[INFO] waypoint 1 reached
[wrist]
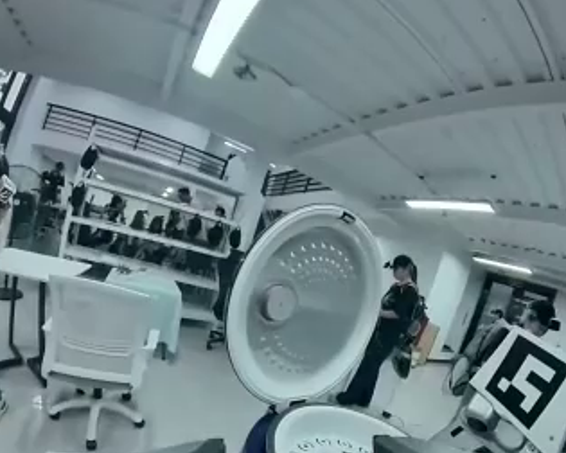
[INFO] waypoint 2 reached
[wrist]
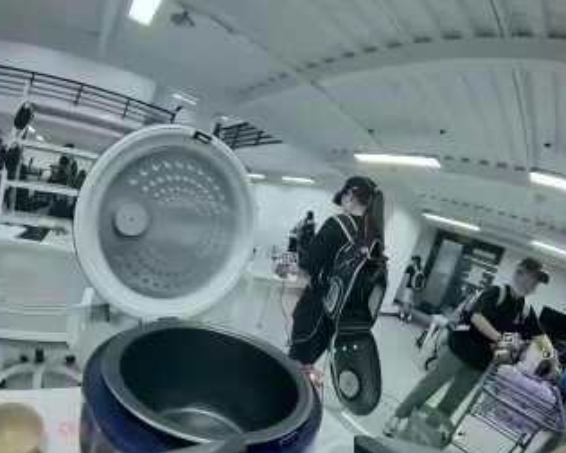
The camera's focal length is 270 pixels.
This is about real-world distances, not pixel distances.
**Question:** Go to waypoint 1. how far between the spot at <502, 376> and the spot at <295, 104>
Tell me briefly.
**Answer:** Estimated: 3.39 m.

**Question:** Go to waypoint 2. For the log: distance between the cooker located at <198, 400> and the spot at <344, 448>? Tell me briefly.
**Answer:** Approximately 0.34 m.

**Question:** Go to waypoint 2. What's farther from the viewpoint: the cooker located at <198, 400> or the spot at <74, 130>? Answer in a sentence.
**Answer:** The spot at <74, 130> sits farther back.

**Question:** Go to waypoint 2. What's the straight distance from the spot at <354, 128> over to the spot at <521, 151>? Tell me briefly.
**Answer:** approx 2.06 m

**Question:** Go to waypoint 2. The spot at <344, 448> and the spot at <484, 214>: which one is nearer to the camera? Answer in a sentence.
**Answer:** I'd say the spot at <344, 448>.

